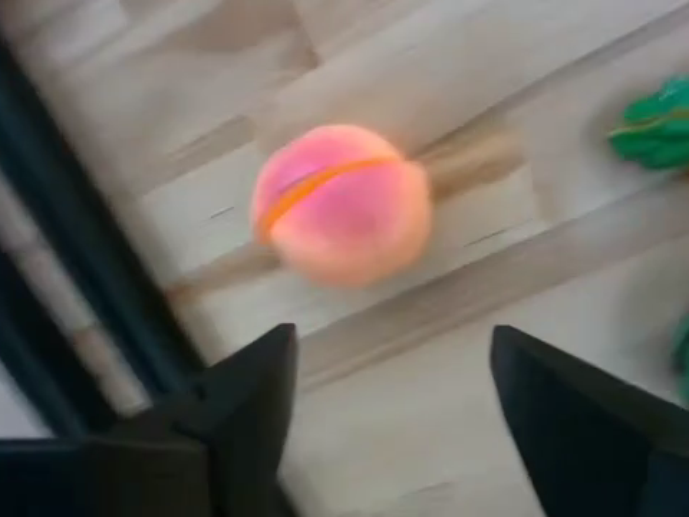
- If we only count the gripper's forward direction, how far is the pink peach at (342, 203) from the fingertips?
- 3.5 cm
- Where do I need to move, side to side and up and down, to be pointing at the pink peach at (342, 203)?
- 1.3 cm left, 2.6 cm up
